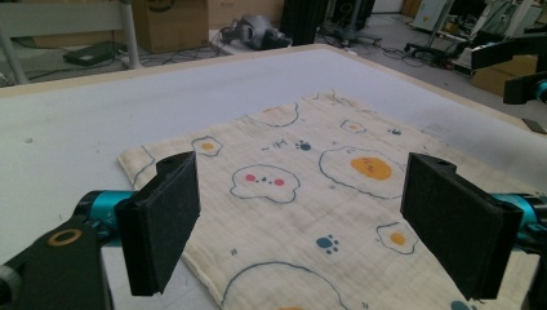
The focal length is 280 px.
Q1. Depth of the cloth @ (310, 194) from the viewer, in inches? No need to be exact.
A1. 9 inches.

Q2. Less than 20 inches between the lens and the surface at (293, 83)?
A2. Yes.

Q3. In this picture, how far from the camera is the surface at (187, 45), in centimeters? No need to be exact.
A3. 234 centimeters.

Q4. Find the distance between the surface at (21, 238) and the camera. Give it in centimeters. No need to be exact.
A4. 17 centimeters.

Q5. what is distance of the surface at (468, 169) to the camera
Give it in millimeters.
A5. 292 millimeters.

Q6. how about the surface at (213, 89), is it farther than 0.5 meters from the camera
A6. No.

